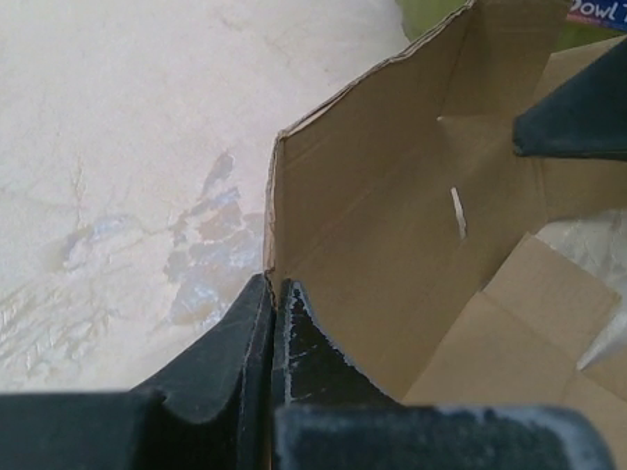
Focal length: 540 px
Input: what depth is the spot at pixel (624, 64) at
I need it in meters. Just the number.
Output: 0.16
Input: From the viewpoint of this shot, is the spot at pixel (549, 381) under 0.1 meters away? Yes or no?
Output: No
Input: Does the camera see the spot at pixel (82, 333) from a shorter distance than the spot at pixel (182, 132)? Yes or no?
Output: Yes
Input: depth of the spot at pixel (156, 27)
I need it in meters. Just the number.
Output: 0.42
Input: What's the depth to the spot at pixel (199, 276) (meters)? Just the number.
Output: 0.31
